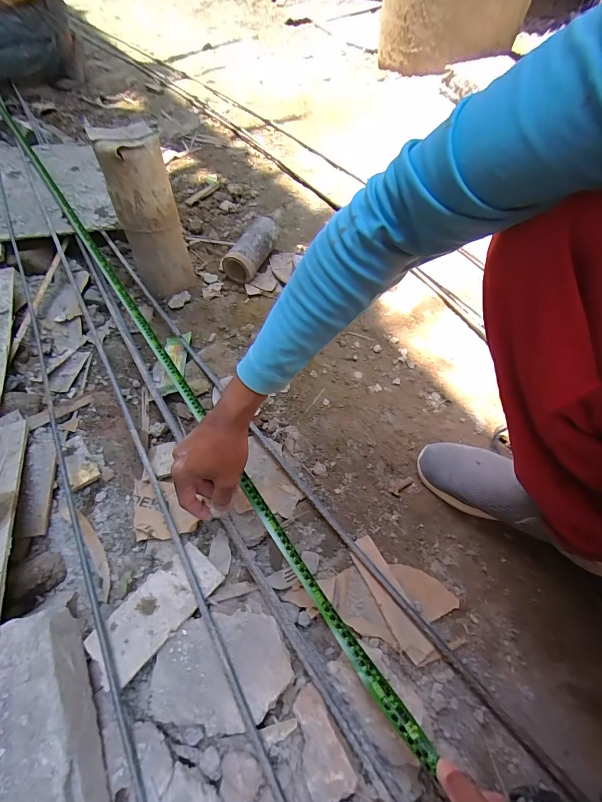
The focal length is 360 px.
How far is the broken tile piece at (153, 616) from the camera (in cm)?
44.9
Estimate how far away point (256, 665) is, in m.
0.409
